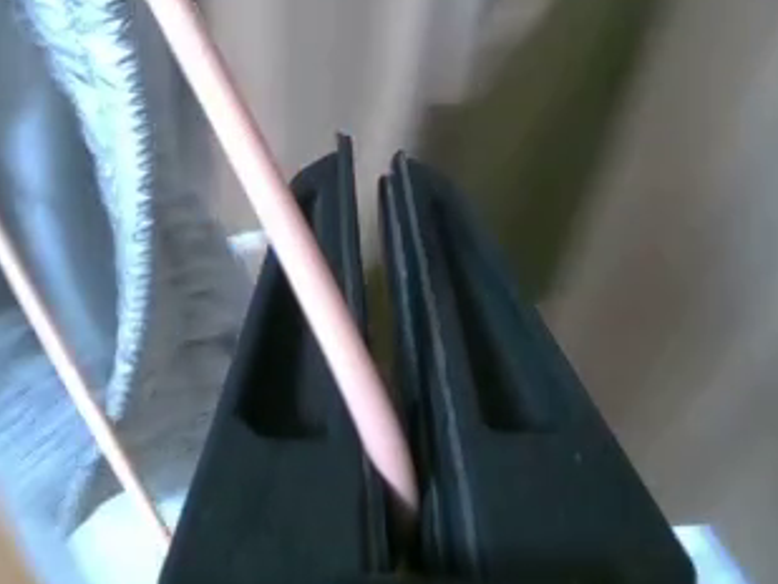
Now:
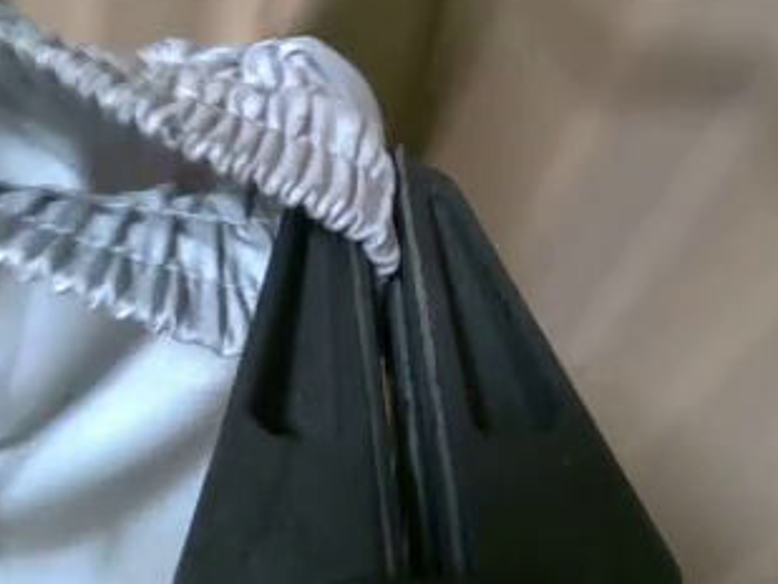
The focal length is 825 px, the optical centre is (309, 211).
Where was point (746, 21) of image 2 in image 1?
out of view
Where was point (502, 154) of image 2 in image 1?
[711, 65]
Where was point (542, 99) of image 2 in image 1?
[757, 4]
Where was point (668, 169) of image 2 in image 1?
out of view
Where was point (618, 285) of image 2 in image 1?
out of view
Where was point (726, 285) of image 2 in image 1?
out of view
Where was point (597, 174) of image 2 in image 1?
out of view
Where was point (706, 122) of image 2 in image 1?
out of view
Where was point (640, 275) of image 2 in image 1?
out of view
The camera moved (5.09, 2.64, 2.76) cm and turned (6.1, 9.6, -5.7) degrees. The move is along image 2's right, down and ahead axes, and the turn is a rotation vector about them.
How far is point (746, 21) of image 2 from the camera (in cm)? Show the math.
In image 1: out of view, so can't triangulate
Depth by eye ≈ 47.8 cm
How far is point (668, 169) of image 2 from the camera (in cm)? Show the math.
In image 1: out of view, so can't triangulate
Depth by eye ≈ 55.7 cm
